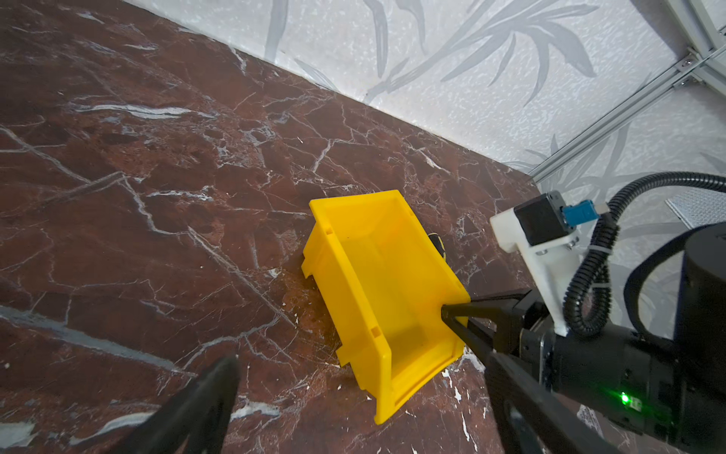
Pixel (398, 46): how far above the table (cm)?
10.0
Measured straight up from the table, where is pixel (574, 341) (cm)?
16.1
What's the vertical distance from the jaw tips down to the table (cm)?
16.8
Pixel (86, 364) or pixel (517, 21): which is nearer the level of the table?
pixel (86, 364)
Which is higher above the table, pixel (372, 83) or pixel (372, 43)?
pixel (372, 43)
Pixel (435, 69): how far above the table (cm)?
9.8
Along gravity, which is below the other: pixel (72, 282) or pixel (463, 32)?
pixel (72, 282)
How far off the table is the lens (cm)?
26.3
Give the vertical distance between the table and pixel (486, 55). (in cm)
16.2
